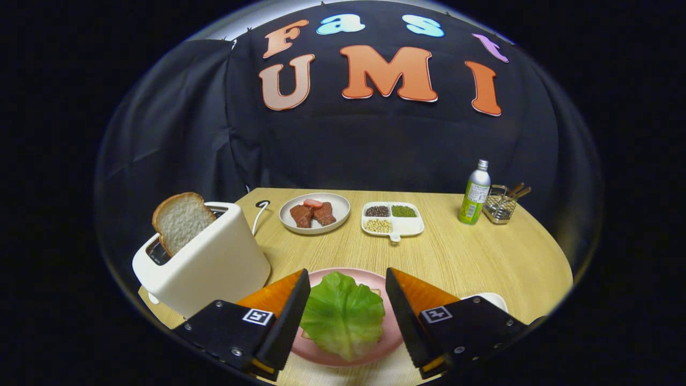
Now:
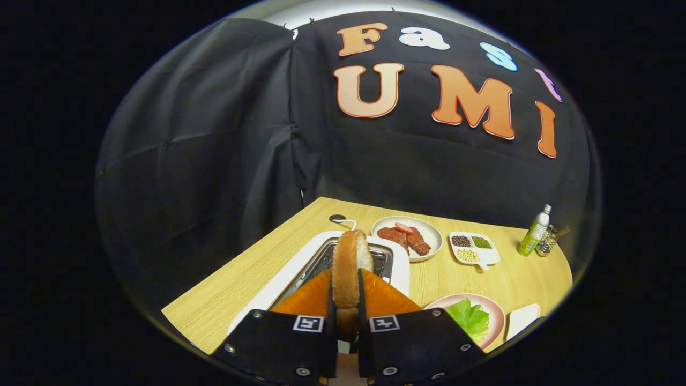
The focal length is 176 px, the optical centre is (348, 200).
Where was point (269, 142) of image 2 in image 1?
[212, 147]
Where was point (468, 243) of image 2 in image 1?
[386, 213]
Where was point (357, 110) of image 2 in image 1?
[279, 103]
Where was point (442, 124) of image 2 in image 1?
[354, 99]
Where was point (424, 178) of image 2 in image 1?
[347, 156]
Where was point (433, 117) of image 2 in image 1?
[344, 95]
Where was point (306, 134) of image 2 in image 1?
[243, 134]
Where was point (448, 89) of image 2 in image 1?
[357, 66]
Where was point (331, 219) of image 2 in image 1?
[257, 205]
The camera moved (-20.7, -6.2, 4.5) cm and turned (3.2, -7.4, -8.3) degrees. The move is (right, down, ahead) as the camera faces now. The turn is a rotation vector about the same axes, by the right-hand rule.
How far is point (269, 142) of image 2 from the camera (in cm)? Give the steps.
Same point in image 1: (212, 147)
Lens distortion: too large to triangulate
Depth by eye ≈ 74.4 cm
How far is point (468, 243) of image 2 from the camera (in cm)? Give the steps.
Same point in image 1: (386, 213)
Lens distortion: too large to triangulate
Depth by eye ≈ 43.5 cm
